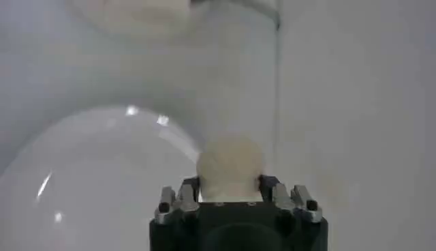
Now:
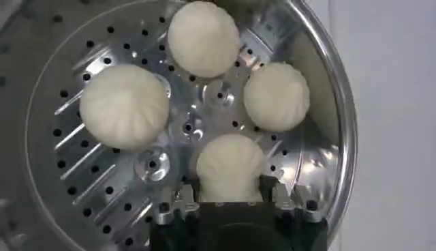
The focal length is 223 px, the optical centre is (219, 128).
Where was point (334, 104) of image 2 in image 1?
out of view
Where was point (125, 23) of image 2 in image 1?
out of view
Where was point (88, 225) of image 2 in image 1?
out of view
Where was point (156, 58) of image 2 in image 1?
out of view
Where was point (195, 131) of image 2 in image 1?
out of view
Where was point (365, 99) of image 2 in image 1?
out of view
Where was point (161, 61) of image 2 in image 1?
out of view
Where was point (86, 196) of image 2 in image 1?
out of view
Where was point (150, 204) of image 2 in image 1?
out of view
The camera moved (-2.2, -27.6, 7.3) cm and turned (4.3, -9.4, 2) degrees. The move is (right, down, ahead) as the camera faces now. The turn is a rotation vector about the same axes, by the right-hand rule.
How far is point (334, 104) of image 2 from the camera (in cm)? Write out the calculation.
Same point in image 1: out of view, so can't triangulate
Estimated depth: about 22.3 cm
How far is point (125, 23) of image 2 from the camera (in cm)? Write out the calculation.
Same point in image 1: out of view, so can't triangulate
Estimated depth: about 22.6 cm
